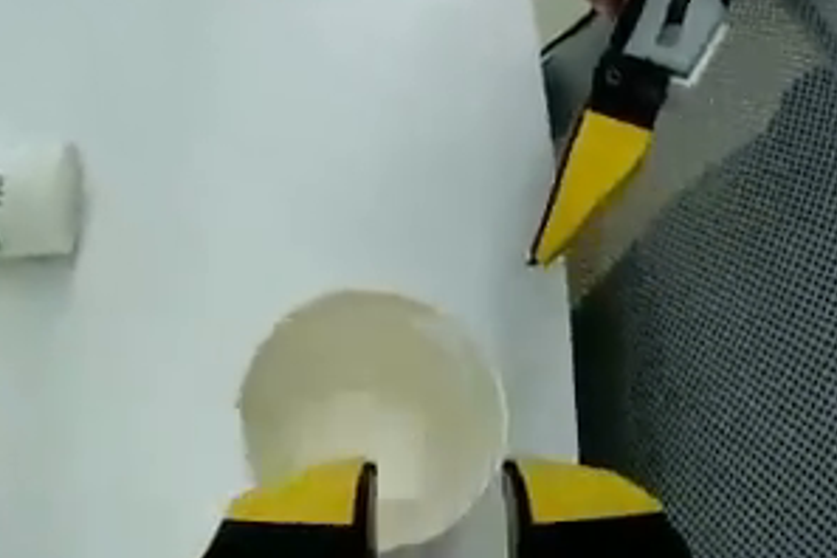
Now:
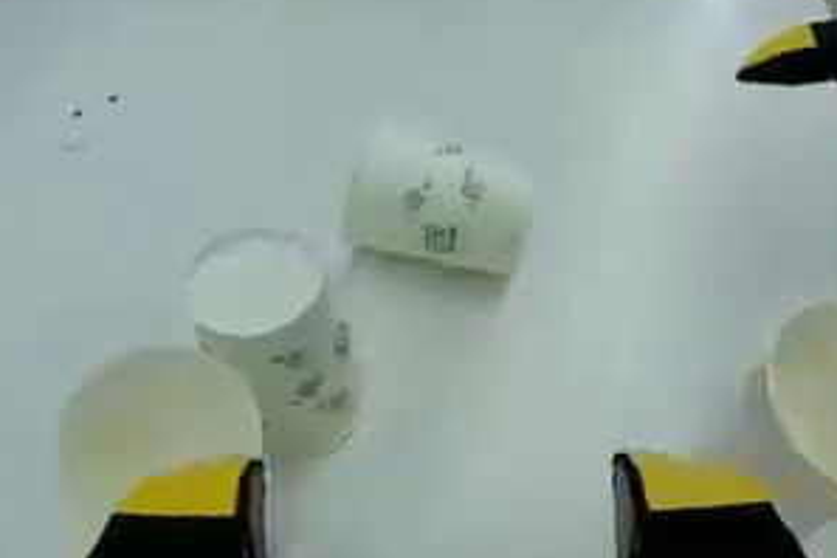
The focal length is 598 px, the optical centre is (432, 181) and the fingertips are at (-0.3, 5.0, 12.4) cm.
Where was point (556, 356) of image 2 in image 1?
[134, 330]
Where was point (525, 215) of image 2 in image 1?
[65, 187]
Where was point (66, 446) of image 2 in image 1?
out of view
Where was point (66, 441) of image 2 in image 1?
out of view
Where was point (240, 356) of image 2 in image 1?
out of view
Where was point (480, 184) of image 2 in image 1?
[0, 178]
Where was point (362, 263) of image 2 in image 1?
out of view
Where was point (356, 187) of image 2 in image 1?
out of view
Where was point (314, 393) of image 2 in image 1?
out of view
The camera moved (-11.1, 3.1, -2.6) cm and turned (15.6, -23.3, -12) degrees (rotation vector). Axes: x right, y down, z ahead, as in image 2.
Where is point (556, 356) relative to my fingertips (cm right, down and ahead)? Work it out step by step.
Match in image 1: (134, 330)
Lens distortion: too large to triangulate
Depth ≈ 27.8 cm
Right of the camera ≈ 6.0 cm
Down from the camera ≈ 8.5 cm
From the fingertips = (right, down, depth) − fingertips = (6.0, 8.5, 27.8) − (-0.3, 5.0, 12.4) = (6.3, 3.5, 15.4) cm
Between the fingers? no
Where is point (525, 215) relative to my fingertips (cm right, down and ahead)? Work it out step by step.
Match in image 1: (65, 187)
Lens distortion: too large to triangulate
Depth ≈ 28.8 cm
Right of the camera = (x − centre x) × depth ÷ focal length = (525 − 432) × 28.8 ÷ 598 = 4.5 cm
Down from the camera = (y − centre y) × depth ÷ focal length = (215 − 181) × 28.8 ÷ 598 = 1.6 cm
From the fingertips = (right, down, depth) − fingertips = (4.5, 1.6, 28.8) − (-0.3, 5.0, 12.4) = (4.8, -3.4, 16.4) cm
Between the fingers? no
